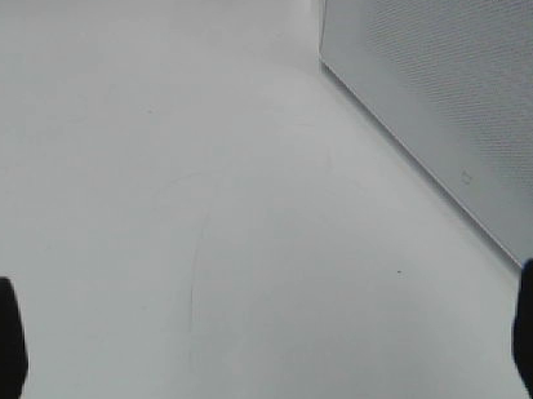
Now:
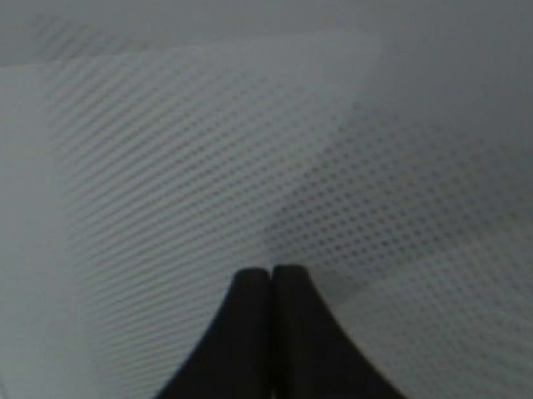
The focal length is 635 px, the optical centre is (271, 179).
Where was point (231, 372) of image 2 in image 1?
on the gripper
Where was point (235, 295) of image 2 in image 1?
on the gripper
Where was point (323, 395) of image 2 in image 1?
on the gripper
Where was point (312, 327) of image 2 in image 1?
on the gripper
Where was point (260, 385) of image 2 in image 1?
on the gripper
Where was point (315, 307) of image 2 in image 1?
on the gripper
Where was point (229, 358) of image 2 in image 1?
on the gripper
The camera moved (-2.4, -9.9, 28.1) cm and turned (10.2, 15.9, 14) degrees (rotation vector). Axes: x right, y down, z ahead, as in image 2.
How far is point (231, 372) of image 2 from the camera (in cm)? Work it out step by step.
Match in image 1: it moves with the camera, so can't triangulate
Estimated depth ≈ 8.3 cm
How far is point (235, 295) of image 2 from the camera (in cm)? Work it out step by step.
Match in image 1: it moves with the camera, so can't triangulate
Estimated depth ≈ 10.5 cm
